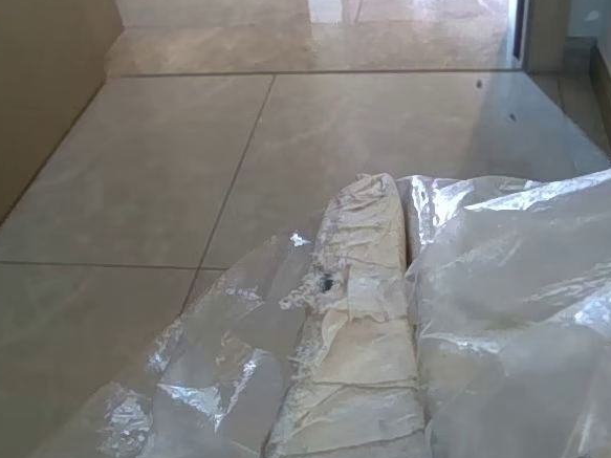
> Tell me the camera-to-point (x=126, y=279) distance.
1.10 m.
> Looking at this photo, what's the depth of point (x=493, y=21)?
1.61 m.
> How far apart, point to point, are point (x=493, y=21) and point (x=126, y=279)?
1.06 m.
